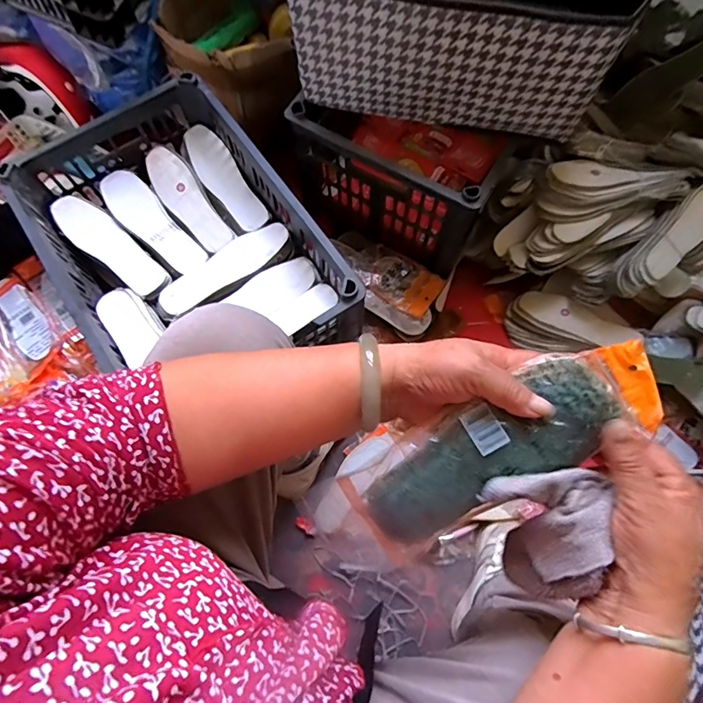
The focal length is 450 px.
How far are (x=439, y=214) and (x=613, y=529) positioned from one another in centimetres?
57.3

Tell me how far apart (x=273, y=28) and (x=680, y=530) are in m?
0.963

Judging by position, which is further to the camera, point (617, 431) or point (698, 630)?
point (698, 630)

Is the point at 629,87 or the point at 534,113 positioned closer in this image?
the point at 534,113

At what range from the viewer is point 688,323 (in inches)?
30.83

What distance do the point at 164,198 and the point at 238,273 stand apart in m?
0.202

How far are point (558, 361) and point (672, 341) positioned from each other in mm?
675

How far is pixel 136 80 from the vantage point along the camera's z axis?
86.7 centimetres

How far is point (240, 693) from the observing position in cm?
22.5

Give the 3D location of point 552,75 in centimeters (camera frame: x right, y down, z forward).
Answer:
(25.5, -34.8, 59.0)

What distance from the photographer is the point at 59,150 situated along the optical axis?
0.705m

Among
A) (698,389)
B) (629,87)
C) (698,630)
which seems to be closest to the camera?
(698,630)

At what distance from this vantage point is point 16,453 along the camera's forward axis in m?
0.224

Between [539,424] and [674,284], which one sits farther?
[674,284]

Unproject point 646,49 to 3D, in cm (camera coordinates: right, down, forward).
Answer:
(56.6, -57.8, 89.6)

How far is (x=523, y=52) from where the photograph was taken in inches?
22.36

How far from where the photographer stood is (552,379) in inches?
12.18

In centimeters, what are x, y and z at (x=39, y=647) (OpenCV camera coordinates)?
(-12.9, 12.3, 18.1)

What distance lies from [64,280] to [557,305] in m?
0.829

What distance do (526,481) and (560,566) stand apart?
62 millimetres

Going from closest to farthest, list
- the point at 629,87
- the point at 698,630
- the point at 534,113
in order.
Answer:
the point at 698,630 → the point at 534,113 → the point at 629,87

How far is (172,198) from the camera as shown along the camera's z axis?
78.2 centimetres

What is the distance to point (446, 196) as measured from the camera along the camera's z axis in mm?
708
